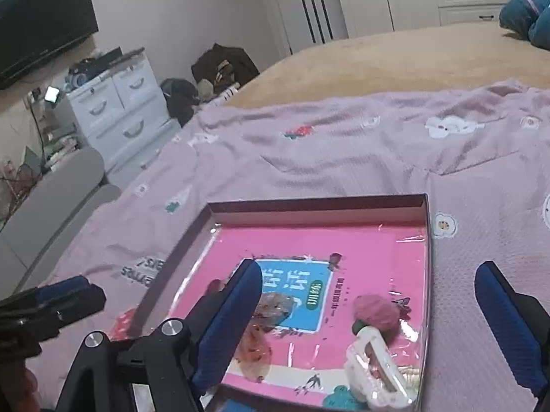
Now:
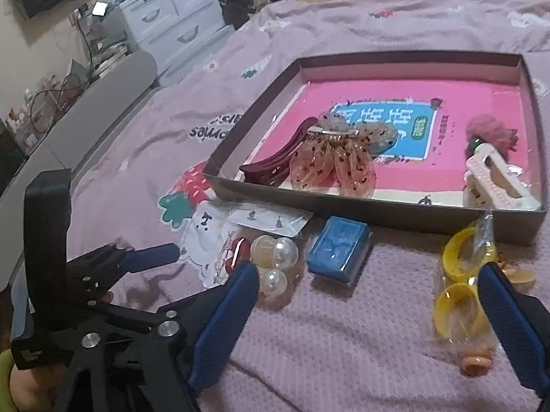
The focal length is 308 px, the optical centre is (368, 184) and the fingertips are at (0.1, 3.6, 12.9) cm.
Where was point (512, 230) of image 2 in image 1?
out of view
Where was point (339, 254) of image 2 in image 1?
out of view
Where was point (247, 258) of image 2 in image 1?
out of view
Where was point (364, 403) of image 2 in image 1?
out of view
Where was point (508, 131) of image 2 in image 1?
[396, 306]
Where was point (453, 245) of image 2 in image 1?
out of view
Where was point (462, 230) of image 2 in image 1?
out of view
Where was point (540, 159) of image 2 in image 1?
[429, 334]
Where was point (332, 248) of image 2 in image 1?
out of view
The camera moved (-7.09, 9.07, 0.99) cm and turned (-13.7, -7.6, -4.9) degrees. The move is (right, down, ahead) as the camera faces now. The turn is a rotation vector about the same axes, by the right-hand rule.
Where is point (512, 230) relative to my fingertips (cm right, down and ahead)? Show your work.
Same point in image 1: out of view, so can't triangulate
Estimated depth ≈ 19.1 cm
Right of the camera ≈ 9.8 cm
Down from the camera ≈ 3.1 cm
Offset = (right, down, depth) − fingertips = (9.8, 3.1, 19.1) − (0.1, 3.6, 12.9) = (9.7, -0.5, 6.2) cm
Between the fingers? no
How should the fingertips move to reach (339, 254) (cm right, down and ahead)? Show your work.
Same point in image 1: out of view, so can't triangulate
Estimated depth ≈ 19.7 cm
Right of the camera = (x − centre x) × depth ÷ focal length = (339 − 368) × 19.7 ÷ 308 = -1.9 cm
Down from the camera = (y − centre y) × depth ÷ focal length = (254 − 184) × 19.7 ÷ 308 = 4.5 cm
Offset = (right, down, depth) − fingertips = (-1.9, 4.5, 19.7) − (0.1, 3.6, 12.9) = (-2.0, 0.9, 6.8) cm
Between the fingers? no
